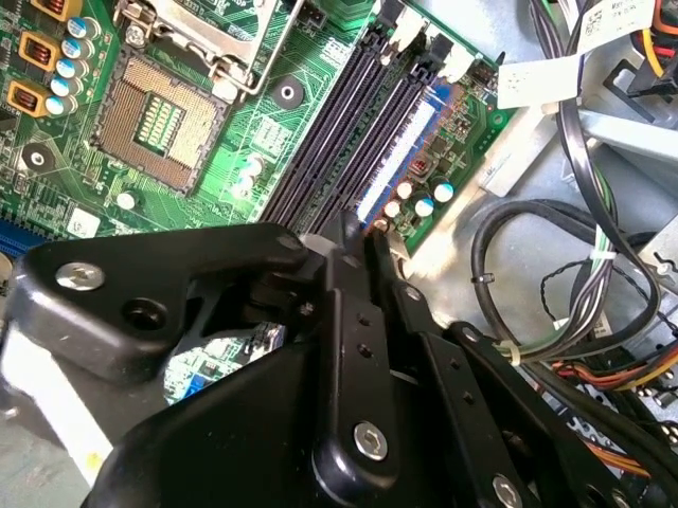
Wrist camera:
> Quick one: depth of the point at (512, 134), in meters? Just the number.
0.174
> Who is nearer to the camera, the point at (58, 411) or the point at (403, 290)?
point at (58, 411)
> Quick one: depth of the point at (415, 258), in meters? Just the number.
0.202
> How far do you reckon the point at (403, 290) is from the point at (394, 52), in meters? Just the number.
0.084
